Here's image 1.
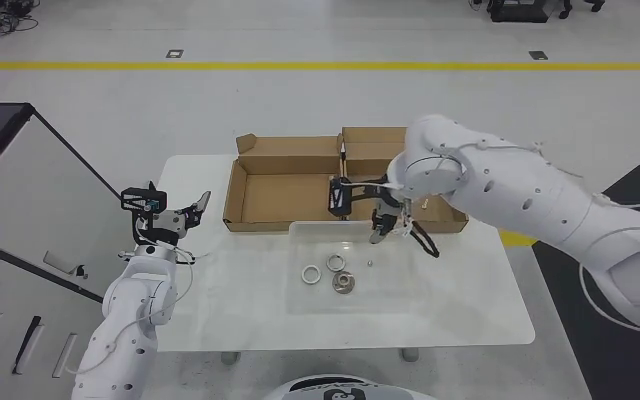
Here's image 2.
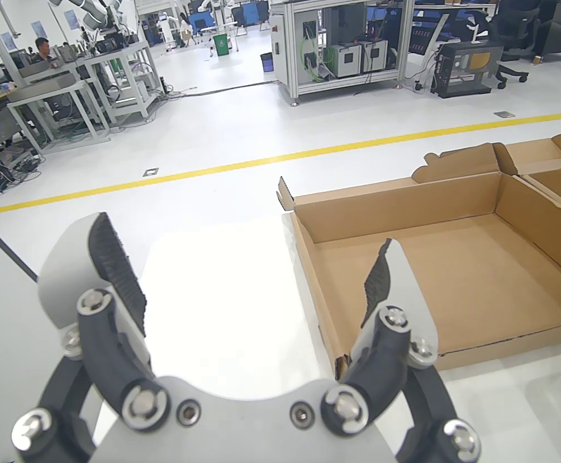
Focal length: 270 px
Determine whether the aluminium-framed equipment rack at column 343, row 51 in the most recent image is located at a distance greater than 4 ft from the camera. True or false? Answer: True.
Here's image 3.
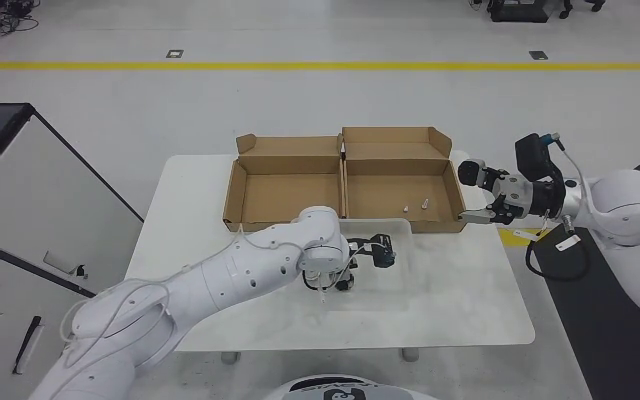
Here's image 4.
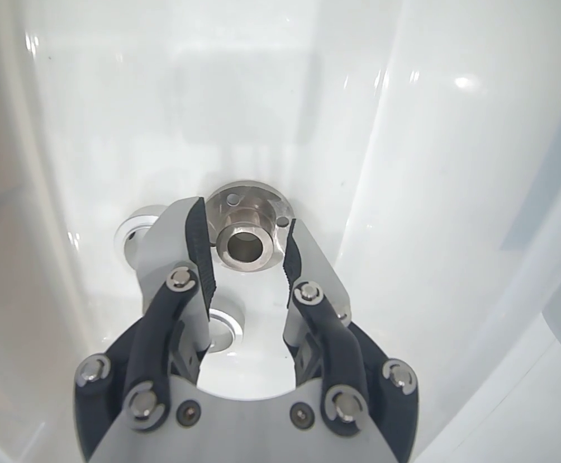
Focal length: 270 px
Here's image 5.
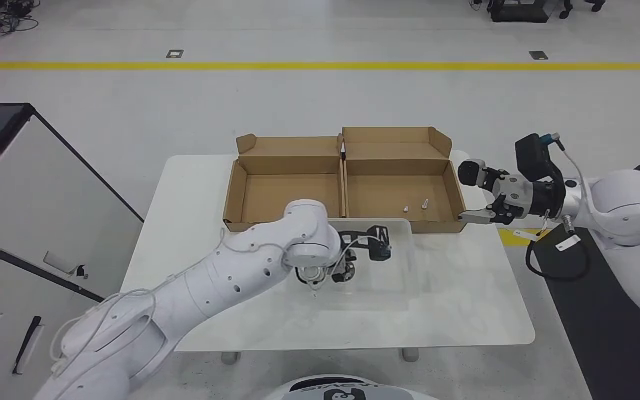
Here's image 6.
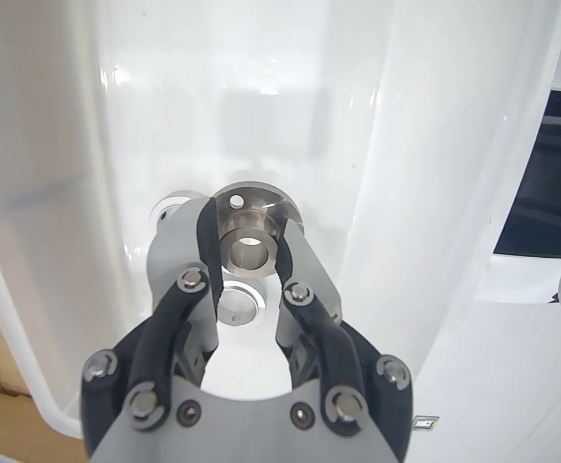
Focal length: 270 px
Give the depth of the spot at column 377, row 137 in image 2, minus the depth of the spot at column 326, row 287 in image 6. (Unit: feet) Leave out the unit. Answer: 7
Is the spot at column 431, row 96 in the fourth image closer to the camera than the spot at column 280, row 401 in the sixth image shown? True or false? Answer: False.
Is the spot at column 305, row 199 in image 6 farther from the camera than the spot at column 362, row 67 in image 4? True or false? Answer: True.
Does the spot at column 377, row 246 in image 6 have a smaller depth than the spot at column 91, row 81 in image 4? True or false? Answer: False.
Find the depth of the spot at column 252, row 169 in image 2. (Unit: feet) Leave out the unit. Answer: 7
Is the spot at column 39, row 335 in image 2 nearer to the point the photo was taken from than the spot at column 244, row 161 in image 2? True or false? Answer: True.
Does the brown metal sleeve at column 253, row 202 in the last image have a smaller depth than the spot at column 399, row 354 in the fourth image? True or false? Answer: True.
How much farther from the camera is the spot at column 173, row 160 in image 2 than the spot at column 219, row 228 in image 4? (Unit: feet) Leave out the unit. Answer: 7
